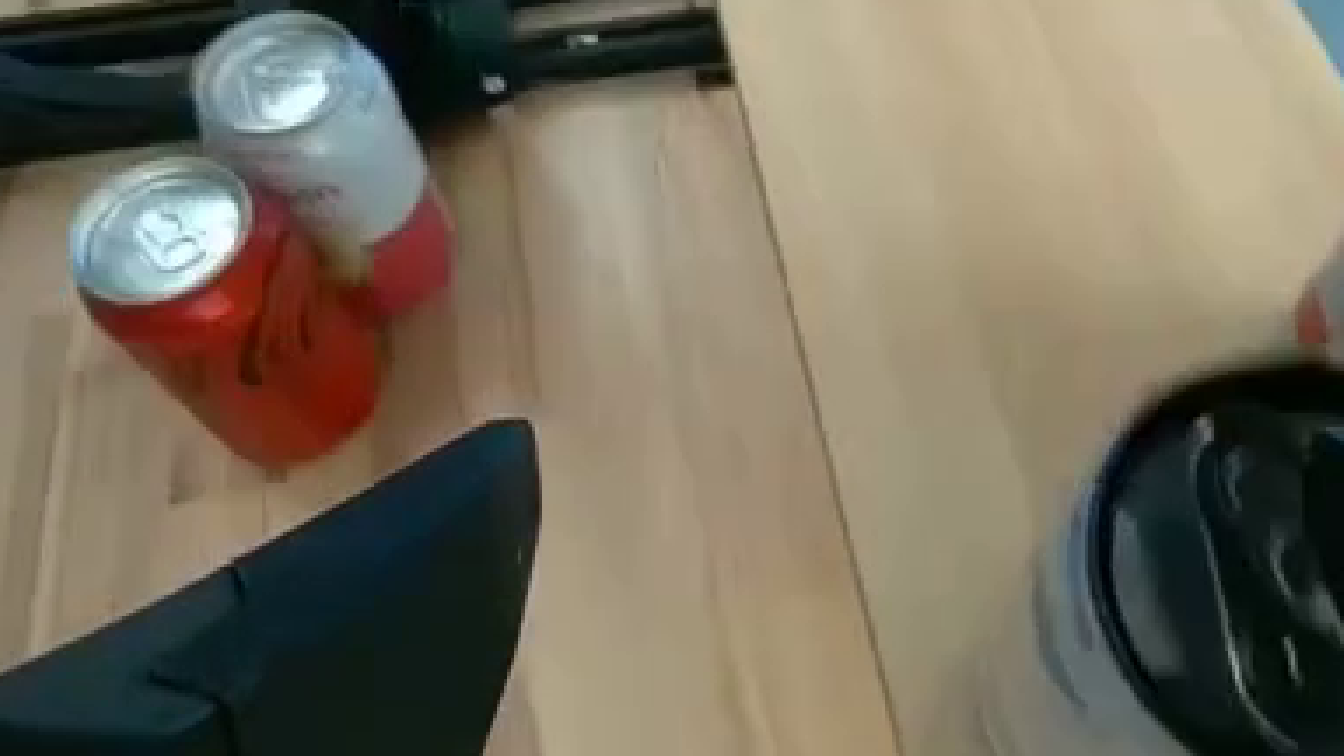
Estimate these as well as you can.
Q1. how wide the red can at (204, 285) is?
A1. around 64 millimetres

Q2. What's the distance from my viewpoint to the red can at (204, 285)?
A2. around 349 millimetres

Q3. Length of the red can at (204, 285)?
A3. around 125 millimetres

